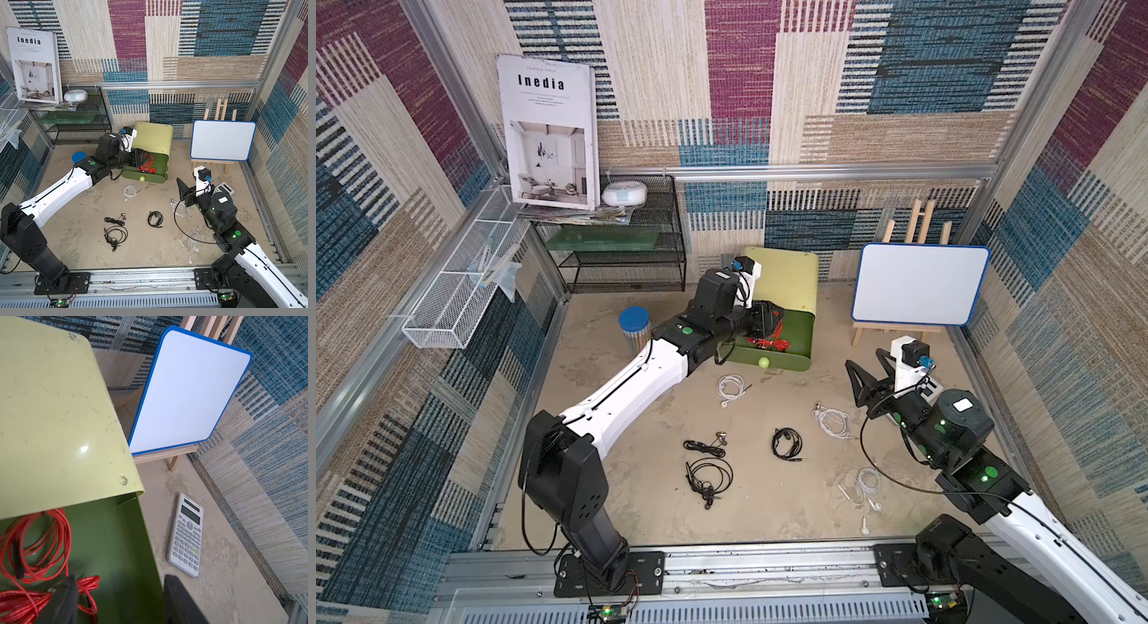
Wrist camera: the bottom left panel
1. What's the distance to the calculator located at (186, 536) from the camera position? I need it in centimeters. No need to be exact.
47 centimeters
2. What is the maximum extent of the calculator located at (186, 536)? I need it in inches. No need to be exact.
7 inches
